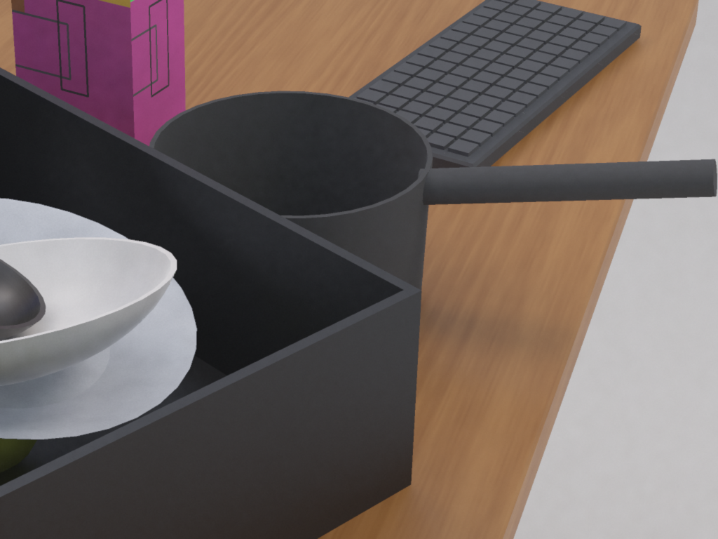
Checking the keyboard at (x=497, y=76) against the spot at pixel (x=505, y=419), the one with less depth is the spot at pixel (x=505, y=419).
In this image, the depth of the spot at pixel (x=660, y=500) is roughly 2463 mm.
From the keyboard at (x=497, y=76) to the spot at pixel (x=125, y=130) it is 312 mm.
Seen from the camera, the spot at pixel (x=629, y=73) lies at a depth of 1491 mm.
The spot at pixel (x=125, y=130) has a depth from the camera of 1272 mm.
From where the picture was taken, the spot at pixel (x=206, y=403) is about 871 mm away.
